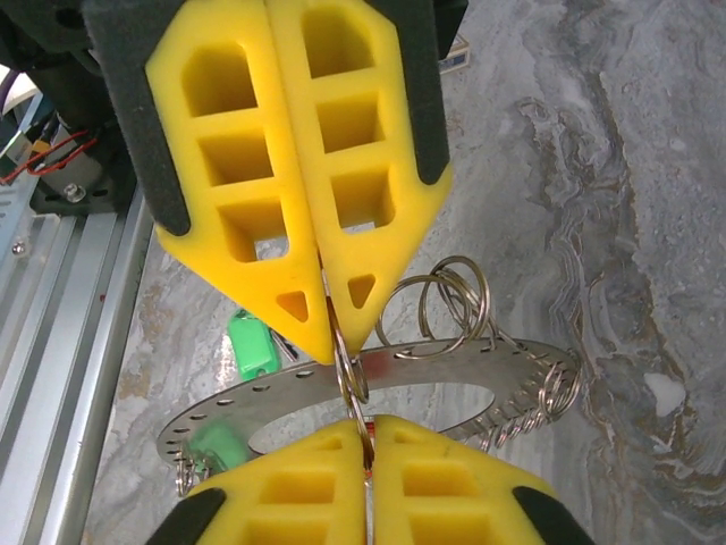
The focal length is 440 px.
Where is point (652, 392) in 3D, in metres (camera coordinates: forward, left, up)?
(0.223, -0.146, -0.061)

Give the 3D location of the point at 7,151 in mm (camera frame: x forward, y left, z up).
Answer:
(324, 264, 90)

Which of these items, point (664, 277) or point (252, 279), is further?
point (664, 277)

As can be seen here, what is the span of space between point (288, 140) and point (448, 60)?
323 millimetres

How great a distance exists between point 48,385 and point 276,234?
24.3 cm

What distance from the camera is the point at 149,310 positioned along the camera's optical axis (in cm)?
27.0

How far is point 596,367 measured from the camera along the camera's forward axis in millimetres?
231

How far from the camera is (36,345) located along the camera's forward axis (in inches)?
10.44

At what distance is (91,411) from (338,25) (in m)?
0.254

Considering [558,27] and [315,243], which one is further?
[558,27]

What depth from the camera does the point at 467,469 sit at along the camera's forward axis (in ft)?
0.228

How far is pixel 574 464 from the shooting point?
209 millimetres

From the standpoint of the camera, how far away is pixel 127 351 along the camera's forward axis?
0.844 ft

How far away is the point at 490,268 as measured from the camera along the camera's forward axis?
266 millimetres

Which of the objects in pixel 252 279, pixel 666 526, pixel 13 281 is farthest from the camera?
pixel 13 281

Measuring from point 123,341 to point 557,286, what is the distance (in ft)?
0.850

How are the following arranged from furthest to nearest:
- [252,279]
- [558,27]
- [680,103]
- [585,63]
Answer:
[558,27], [585,63], [680,103], [252,279]

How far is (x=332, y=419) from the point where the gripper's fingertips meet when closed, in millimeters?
143

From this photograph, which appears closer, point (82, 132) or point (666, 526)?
point (666, 526)

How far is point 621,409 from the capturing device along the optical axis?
0.220 m

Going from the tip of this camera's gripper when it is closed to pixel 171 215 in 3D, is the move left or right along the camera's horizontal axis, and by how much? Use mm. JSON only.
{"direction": "left", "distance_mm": 32}

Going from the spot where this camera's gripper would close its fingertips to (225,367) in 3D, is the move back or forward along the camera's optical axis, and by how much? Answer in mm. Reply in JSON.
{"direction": "forward", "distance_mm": 155}

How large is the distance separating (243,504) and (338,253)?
4.1 centimetres

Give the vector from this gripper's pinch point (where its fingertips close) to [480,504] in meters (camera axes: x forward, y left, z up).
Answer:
(-0.033, -0.015, 0.004)

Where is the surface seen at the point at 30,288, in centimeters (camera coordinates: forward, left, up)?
(28.5, 21.8, -1.0)

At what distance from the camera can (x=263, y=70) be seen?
2.68 inches
